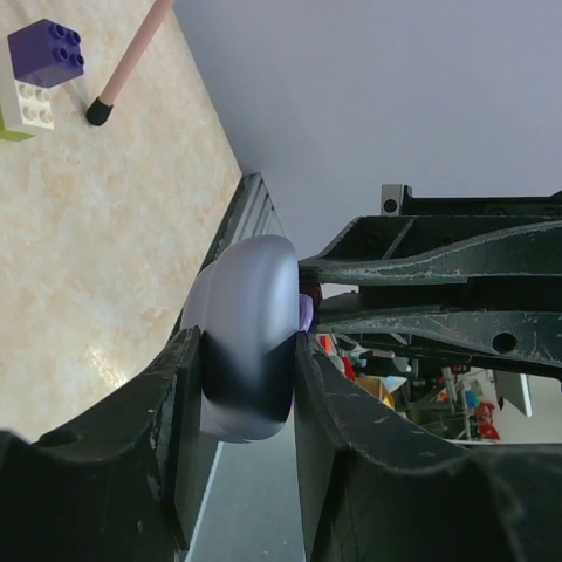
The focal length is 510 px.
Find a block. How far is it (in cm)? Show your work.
Location: (45, 43)
Endpoints: (12, 59), (80, 47)
Size in the image = √((80 − 12)² + (59 − 47)²) = 69 px
True size ≈ 4.9 cm
Distance from the camera = focal length × true size / size in the image = 510 × 4.9 / 69 = 36.2 cm
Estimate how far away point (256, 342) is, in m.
0.138
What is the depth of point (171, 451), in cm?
8.0
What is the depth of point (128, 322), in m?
0.511
